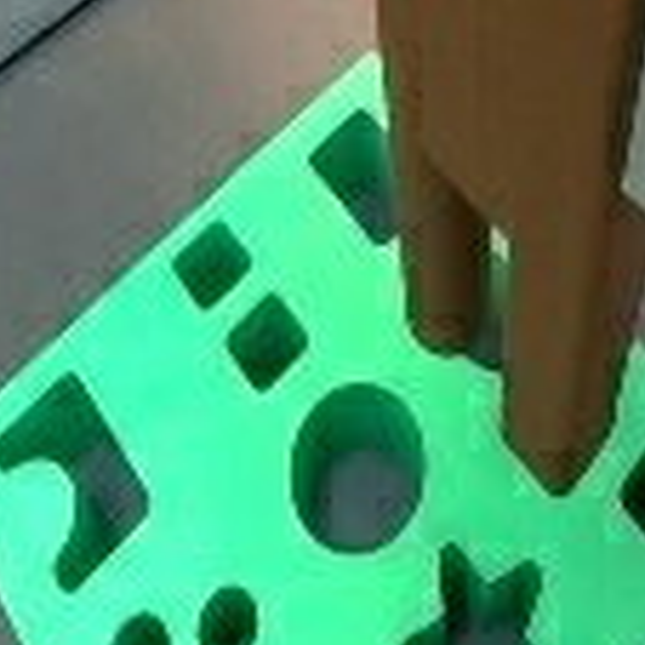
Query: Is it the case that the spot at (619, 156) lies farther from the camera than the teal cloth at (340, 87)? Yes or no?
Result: Teal cloth not visible
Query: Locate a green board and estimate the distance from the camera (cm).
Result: (162, 419), 37.7 centimeters
